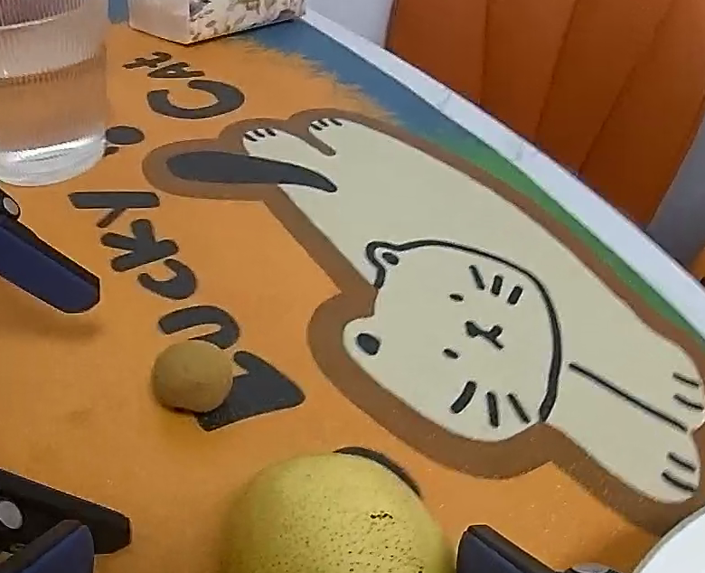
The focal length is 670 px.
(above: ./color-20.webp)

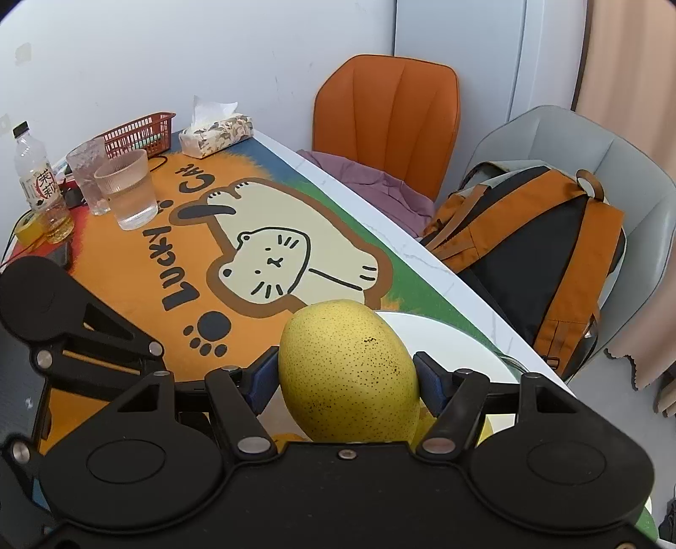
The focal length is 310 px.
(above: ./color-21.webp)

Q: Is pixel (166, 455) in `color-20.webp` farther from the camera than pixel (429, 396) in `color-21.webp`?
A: yes
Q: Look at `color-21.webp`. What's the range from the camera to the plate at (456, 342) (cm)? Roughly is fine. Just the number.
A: 23
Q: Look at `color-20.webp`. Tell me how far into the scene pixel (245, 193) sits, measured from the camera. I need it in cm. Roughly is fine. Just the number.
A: 36
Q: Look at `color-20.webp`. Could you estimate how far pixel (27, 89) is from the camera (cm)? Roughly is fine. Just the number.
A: 31
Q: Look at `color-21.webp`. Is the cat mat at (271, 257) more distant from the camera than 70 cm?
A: no
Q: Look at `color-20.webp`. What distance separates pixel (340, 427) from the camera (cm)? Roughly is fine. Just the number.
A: 24
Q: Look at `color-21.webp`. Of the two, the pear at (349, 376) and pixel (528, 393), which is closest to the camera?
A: pixel (528, 393)
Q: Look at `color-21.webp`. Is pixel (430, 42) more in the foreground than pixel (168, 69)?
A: no
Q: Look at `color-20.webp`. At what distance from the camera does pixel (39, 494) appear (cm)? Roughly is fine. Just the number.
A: 15
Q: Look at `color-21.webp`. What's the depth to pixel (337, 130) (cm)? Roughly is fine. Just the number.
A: 97
